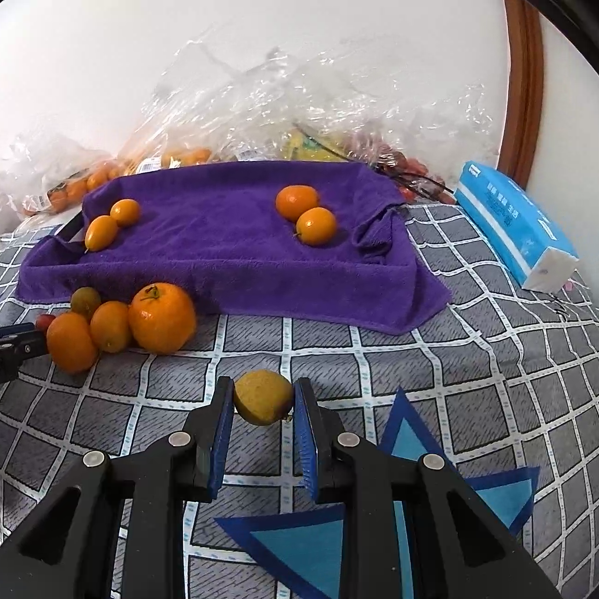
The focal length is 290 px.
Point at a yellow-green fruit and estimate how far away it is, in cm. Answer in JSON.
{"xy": [264, 396], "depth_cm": 10.8}
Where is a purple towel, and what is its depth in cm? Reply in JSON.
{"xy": [211, 231], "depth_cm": 25.7}
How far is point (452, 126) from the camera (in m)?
0.283
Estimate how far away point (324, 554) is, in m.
0.084
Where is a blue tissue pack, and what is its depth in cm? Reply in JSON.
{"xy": [495, 211], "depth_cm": 20.3}
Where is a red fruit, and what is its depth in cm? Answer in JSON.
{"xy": [44, 319], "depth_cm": 17.4}
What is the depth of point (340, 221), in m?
0.254
